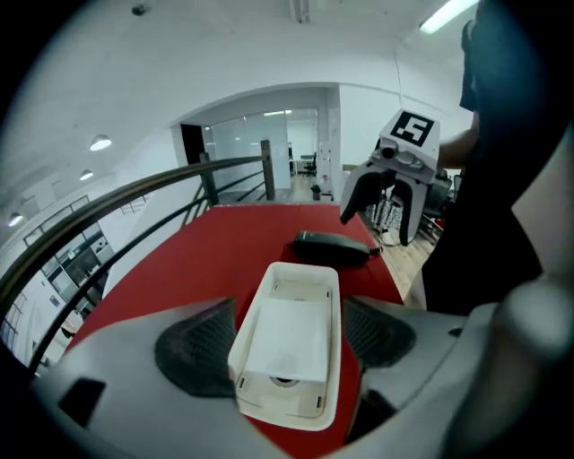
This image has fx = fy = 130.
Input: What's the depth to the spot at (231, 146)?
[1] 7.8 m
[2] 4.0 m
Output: 2
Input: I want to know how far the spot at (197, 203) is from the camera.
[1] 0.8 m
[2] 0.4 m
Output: 1
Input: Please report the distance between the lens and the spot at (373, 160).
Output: 0.2 m.
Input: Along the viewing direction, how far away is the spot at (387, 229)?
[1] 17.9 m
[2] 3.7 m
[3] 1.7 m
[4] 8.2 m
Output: 3
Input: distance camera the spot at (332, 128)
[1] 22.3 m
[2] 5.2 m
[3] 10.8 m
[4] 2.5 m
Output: 4
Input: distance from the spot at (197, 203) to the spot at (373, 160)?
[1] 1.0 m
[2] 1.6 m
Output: 1
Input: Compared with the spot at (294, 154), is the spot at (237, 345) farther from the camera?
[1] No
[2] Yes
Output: 1
